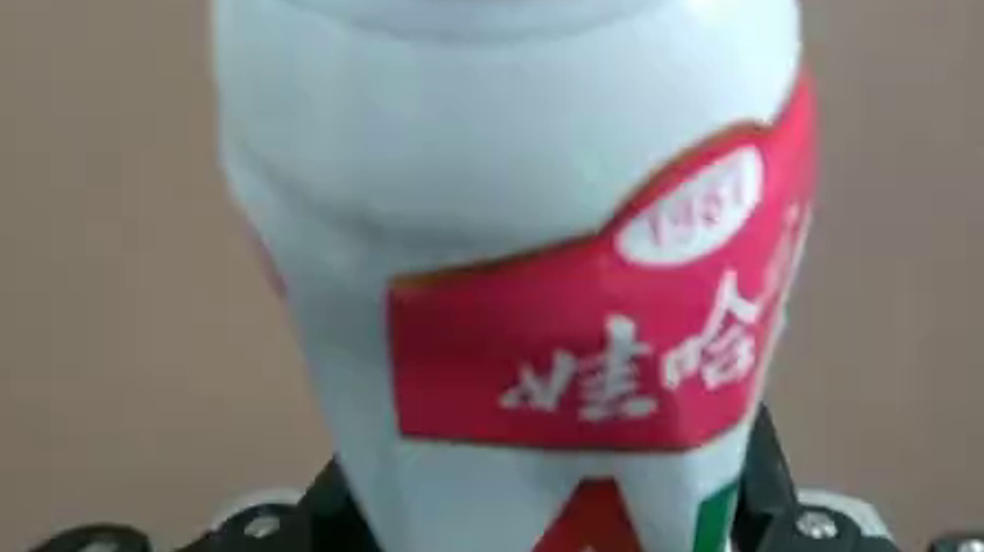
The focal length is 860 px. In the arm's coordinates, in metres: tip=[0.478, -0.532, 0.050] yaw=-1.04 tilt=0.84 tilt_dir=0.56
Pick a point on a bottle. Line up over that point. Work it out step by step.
Bottle: at (507, 64)
Spot straight below the gripper: (592, 531)
Error right in the picture: about 0.008 m (as if seen from straight overhead; perspective puts the point's pixel left of the landing spot)
Error up in the picture: about -0.024 m (as if seen from straight overhead; perspective puts the point's pixel above the landing spot)
Picture right, in the arm's axes = (cos(yaw), sin(yaw)) = (cos(-1.04), sin(-1.04)) = (0.506, -0.862)
Picture up, in the arm's axes = (-sin(yaw), cos(yaw)) = (0.862, 0.506)
Move = error right * picture right + error up * picture up = 0.008 * (0.506, -0.862) + (-0.024) * (0.862, 0.506) = (-0.017, -0.019) m
New position = tip + move = (0.478, -0.532) + (-0.017, -0.019) = (0.461, -0.551) m
Length of the move = sqrt((-0.017)^2 + (-0.019)^2) = 0.025 m
Lined up already (within 0.02 m)? 0.025 >= 0.02, so no
